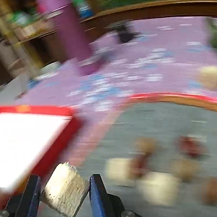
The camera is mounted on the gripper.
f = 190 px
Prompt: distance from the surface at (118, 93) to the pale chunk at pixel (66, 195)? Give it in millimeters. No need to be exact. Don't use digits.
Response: two hundred fifty millimetres

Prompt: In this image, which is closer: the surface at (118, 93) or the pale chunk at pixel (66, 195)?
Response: the pale chunk at pixel (66, 195)

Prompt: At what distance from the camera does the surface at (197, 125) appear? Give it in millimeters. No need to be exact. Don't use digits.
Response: two hundred sixteen millimetres

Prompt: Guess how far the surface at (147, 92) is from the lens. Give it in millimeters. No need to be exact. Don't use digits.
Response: three hundred thirteen millimetres

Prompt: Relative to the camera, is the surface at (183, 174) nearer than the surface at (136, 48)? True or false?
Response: true

